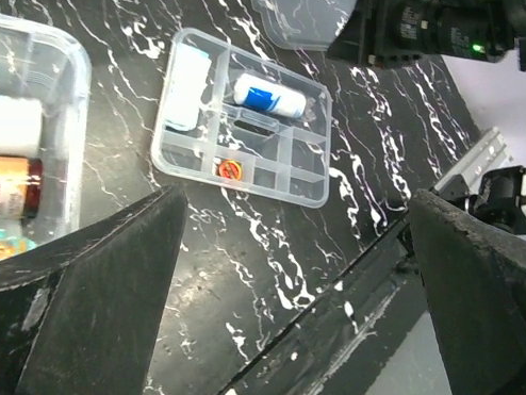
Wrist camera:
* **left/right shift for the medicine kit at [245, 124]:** Left: 6 centimeters
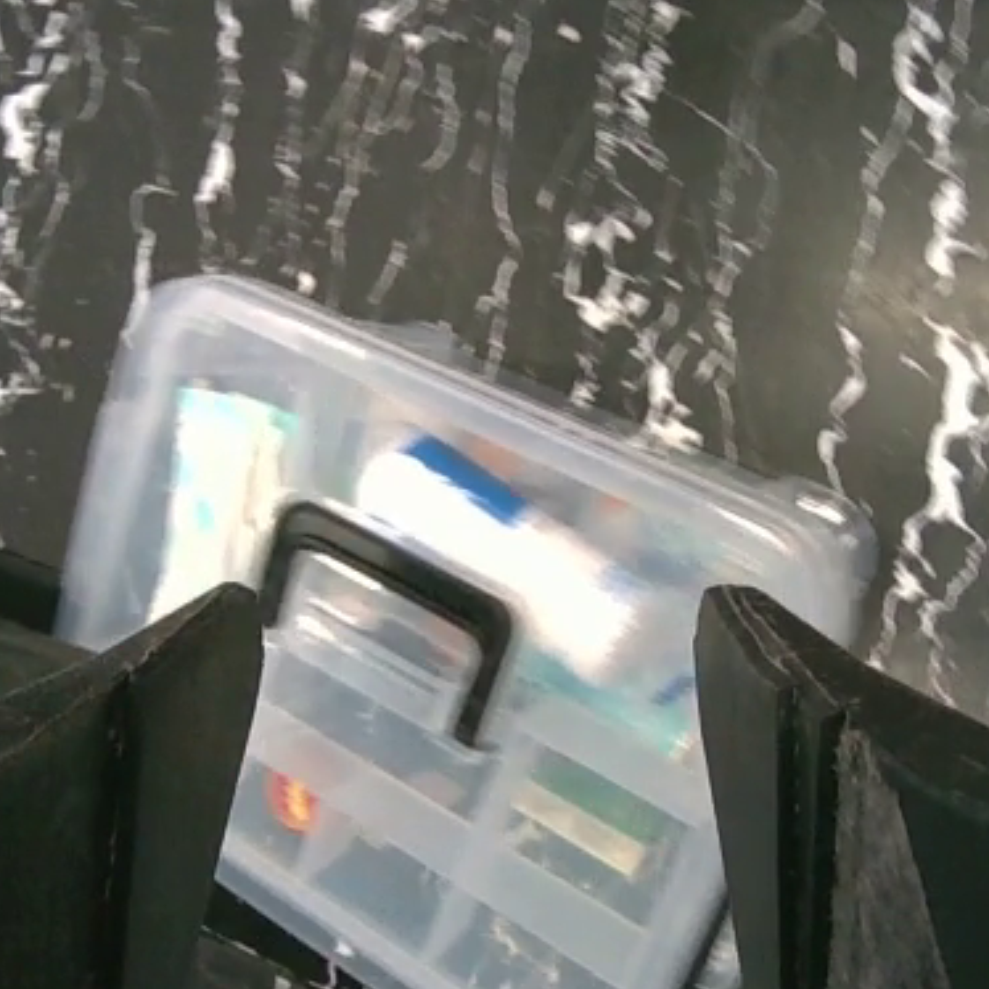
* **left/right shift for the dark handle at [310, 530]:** Left: 5 centimeters
